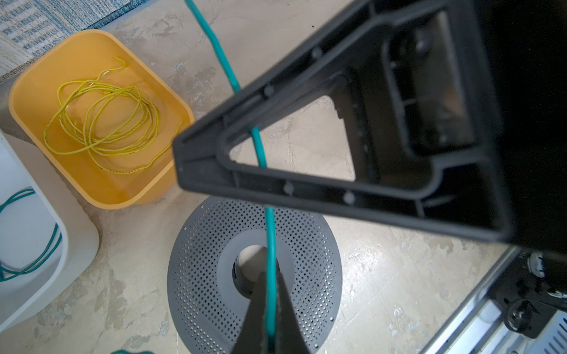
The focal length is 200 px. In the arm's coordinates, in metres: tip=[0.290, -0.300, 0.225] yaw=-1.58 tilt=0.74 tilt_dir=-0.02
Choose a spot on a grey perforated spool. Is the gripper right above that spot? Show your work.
Grey perforated spool: pixel (225, 225)
Where the gripper would land: (269, 248)
Offset right in the image ~ -0.052 m
Offset up in the image ~ 0.031 m
Image right, in the arm's axes = (cos(yaw), sin(yaw)) = (cos(-1.58), sin(-1.58)) = (-0.009, -1.000)
Image up, in the arm's axes = (-sin(yaw), cos(yaw)) = (1.000, -0.009)
Move = offset right * image right + offset up * image up = -0.052 * (-0.009, -1.000) + 0.031 * (1.000, -0.009) = (0.031, 0.052) m
Target = tip + move = (0.290, -0.300) + (0.031, 0.052) = (0.321, -0.248) m
Distance to move = sqrt(0.031**2 + 0.052**2) = 0.061 m
Lined up (within 0.02 m)? 0.061 >= 0.02, so no
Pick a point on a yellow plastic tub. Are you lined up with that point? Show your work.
Yellow plastic tub: pixel (83, 55)
Where the gripper would land: (269, 248)
Offset right in the image ~ -0.287 m
Offset up in the image ~ 0.271 m
Image right, in the arm's axes = (cos(yaw), sin(yaw)) = (cos(-1.58), sin(-1.58)) = (-0.009, -1.000)
Image up, in the arm's axes = (-sin(yaw), cos(yaw)) = (1.000, -0.009)
Move = offset right * image right + offset up * image up = -0.287 * (-0.009, -1.000) + 0.271 * (1.000, -0.009) = (0.274, 0.285) m
Target = tip + move = (0.290, -0.300) + (0.274, 0.285) = (0.564, -0.015) m
Distance to move = sqrt(0.274**2 + 0.285**2) = 0.395 m
Lined up (within 0.02 m)? 0.395 >= 0.02, so no
